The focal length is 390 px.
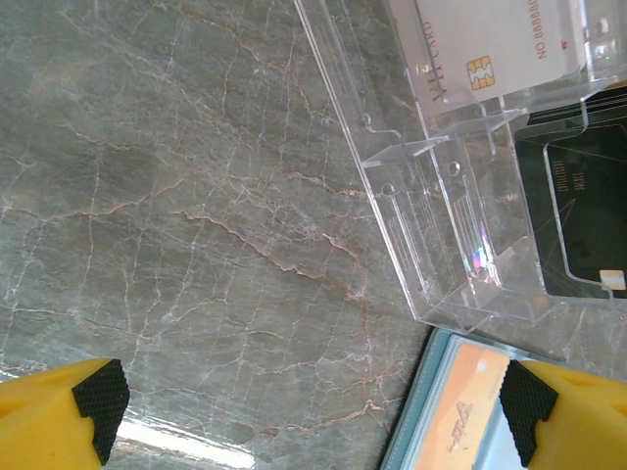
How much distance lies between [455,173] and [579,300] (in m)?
0.089

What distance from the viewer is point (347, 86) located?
18.1cm

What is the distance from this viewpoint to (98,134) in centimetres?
13.9

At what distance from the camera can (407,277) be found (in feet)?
0.705

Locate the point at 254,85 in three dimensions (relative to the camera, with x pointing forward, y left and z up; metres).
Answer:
(0.162, 0.023, 0.063)

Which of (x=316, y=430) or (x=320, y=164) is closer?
(x=320, y=164)

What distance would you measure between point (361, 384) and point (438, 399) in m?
0.051

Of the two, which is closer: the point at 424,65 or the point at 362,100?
the point at 424,65

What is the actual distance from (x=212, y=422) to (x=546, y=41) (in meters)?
0.205

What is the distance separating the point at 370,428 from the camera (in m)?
0.220

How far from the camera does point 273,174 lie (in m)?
0.171

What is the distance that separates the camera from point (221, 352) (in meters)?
0.173

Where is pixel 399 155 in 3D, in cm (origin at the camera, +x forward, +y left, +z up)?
(20.0, -4.7, 4.2)

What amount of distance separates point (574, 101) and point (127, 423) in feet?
0.735

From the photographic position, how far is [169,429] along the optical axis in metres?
0.168

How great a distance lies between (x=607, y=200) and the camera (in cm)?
16.0

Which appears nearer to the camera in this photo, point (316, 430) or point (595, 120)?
point (595, 120)
